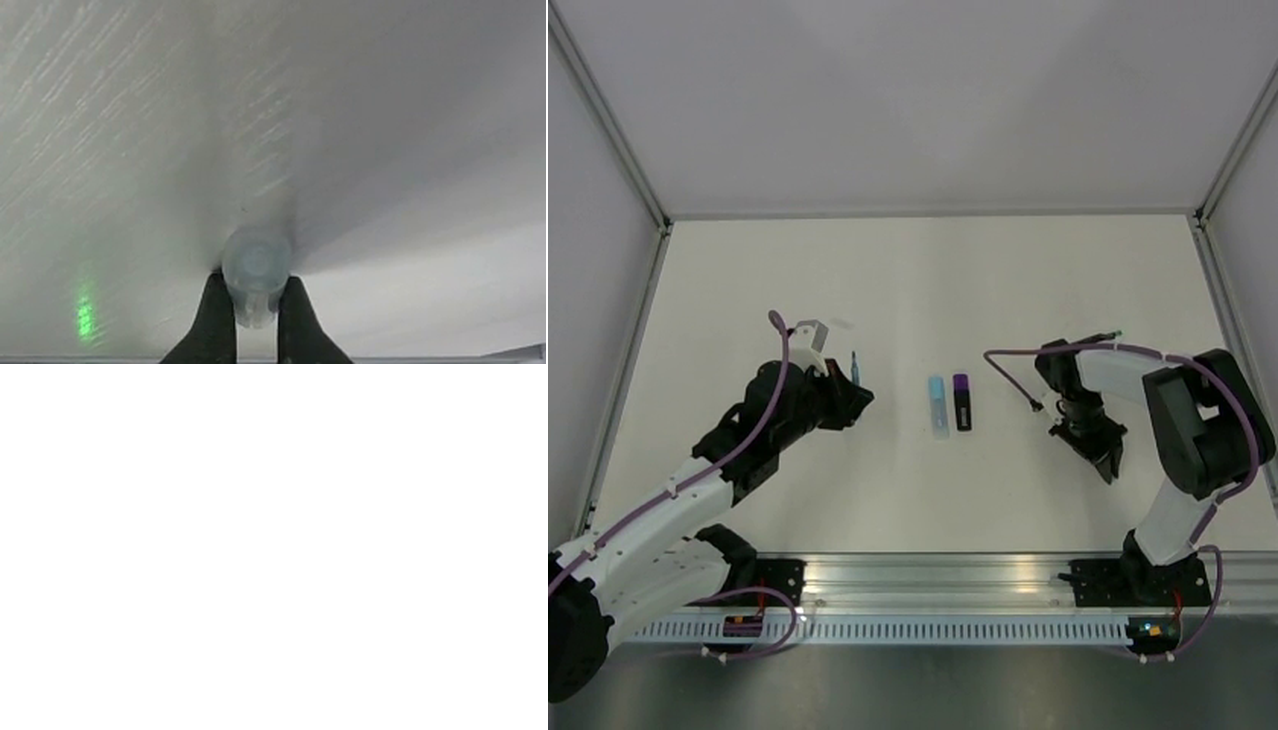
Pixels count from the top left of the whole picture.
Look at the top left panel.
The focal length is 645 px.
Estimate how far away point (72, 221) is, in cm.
10.9
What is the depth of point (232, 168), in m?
0.095
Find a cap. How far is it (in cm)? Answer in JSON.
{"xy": [255, 259], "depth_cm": 12.9}
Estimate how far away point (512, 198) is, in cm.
12.2
